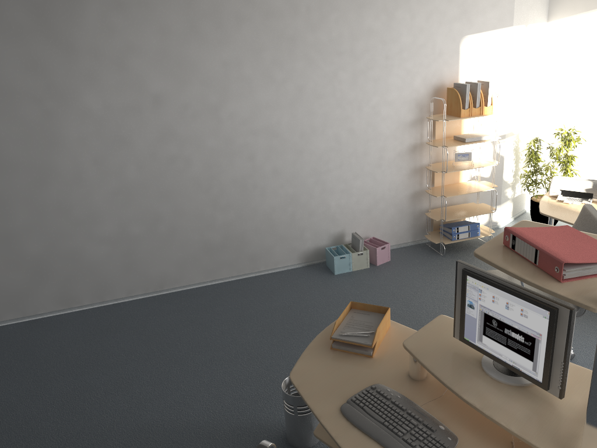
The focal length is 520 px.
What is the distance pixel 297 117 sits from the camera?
4797 mm

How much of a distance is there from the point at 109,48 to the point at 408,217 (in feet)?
10.8

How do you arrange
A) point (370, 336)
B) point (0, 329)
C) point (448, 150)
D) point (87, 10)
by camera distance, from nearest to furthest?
1. point (370, 336)
2. point (87, 10)
3. point (0, 329)
4. point (448, 150)

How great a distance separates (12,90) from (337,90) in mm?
2726

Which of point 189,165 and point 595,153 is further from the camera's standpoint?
point 595,153

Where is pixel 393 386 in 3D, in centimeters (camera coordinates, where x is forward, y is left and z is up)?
(234, -43, -73)

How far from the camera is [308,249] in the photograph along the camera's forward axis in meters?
5.28

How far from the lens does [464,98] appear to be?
4.87m

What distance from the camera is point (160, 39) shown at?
4.25 meters

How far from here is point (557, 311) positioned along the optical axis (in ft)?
5.92

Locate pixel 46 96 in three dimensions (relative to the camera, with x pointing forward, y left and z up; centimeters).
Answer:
(415, 202, 102)

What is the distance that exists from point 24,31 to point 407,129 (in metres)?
3.44

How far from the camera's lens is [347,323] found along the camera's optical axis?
8.94ft

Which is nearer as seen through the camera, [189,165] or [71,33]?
[71,33]

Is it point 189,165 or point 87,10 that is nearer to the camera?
point 87,10

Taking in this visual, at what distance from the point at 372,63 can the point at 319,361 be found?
322 cm

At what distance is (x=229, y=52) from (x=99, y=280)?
7.76ft

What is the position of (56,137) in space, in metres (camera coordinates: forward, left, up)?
(4.27, 2.00, 0.71)

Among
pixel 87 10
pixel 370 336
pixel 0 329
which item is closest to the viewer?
pixel 370 336

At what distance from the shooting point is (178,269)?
16.2 ft

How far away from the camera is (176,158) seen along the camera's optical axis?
4.61 metres

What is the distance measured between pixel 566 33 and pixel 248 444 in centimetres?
522

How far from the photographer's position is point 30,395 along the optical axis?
364 cm
